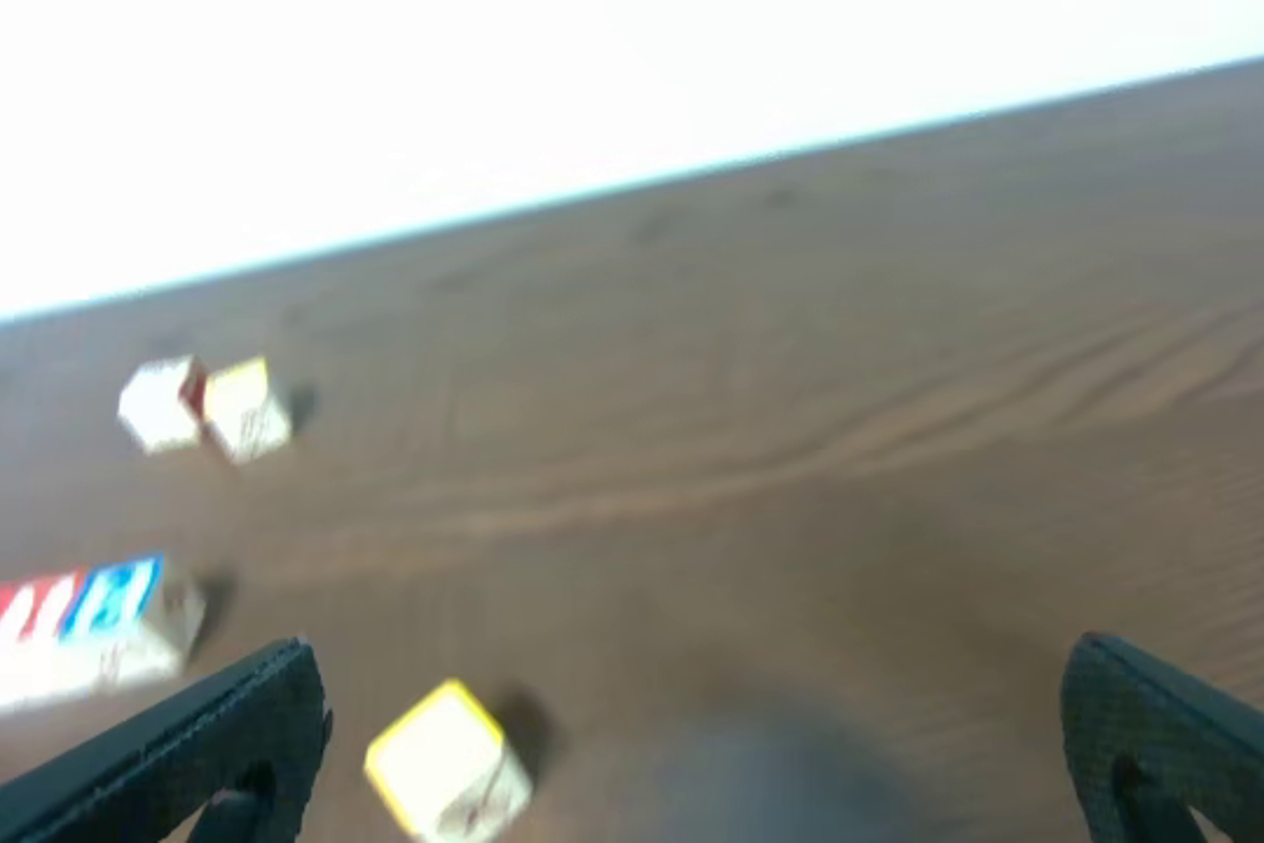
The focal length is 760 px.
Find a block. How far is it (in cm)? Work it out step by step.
Pixel: (76, 633)
Edge pixels: (53, 577), (79, 694)
Size in pixels = √((79 − 53)² + (694 − 577)²) = 120 px
True size ≈ 4.4 cm
Depth = focal length × true size / size in pixels = 760 × 4.4 / 120 = 27.9 cm
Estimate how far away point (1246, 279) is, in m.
0.365
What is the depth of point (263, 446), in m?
0.383
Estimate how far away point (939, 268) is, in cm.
41.6
